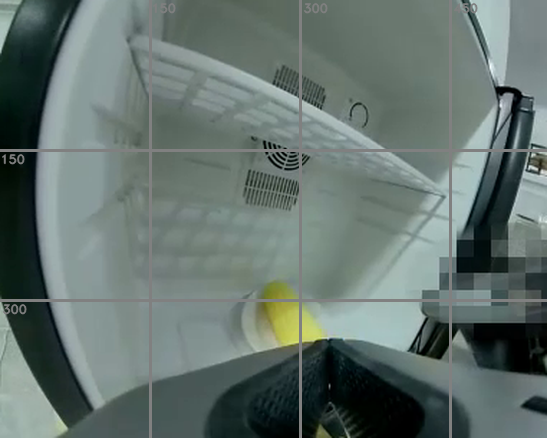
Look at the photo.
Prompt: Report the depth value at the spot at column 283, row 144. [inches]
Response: Looks like 10.5 inches.

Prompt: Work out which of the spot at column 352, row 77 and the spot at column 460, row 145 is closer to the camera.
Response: Looks like the spot at column 460, row 145.

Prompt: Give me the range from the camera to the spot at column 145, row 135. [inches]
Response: About 8.4 inches.

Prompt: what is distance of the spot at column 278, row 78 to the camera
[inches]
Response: Its depth is about 10.6 inches.

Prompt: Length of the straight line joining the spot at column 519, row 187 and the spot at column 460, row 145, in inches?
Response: Looks like 4.1 inches.

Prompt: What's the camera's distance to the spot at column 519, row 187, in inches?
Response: 7.0 inches or so.

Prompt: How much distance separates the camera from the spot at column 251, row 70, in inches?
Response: Close to 9.9 inches.

